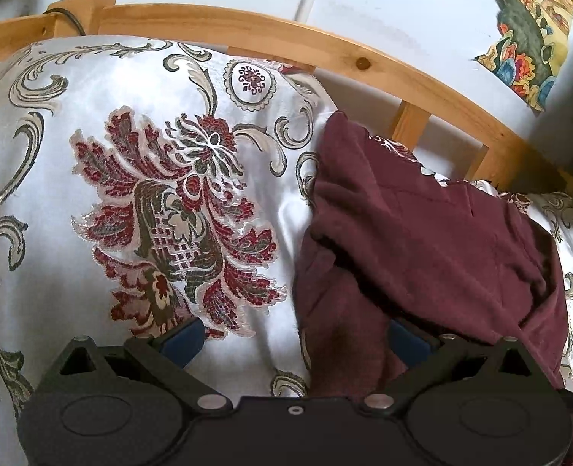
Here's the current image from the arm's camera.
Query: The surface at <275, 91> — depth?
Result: About 11.4 inches.
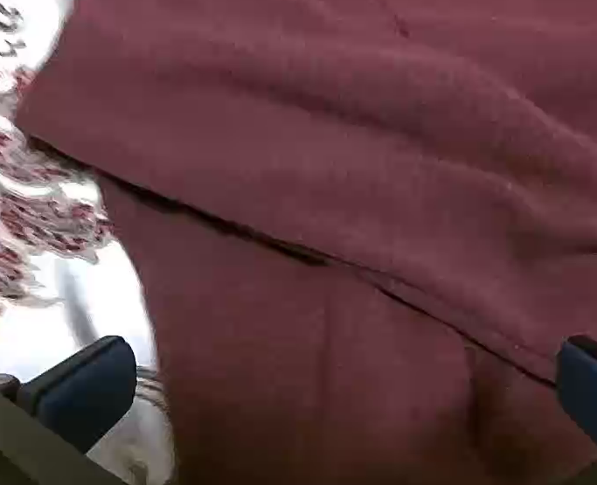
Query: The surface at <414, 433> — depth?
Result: About 6.4 inches.
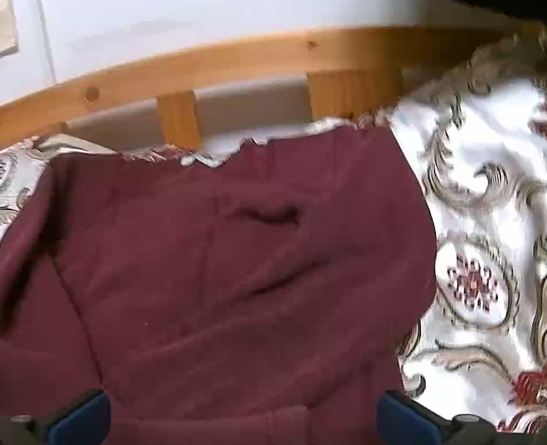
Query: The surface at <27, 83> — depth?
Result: About 22.1 inches.
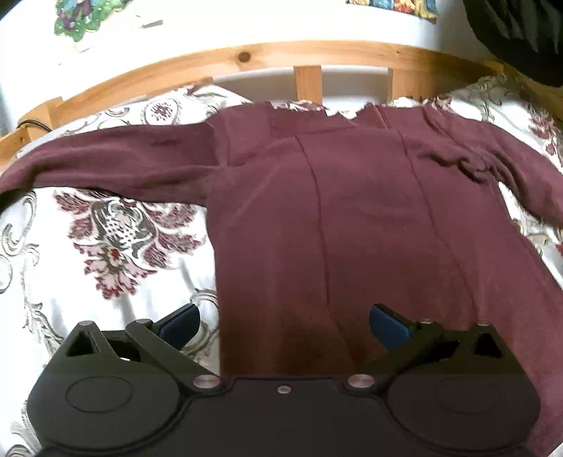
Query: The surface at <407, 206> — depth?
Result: About 9.9 inches.
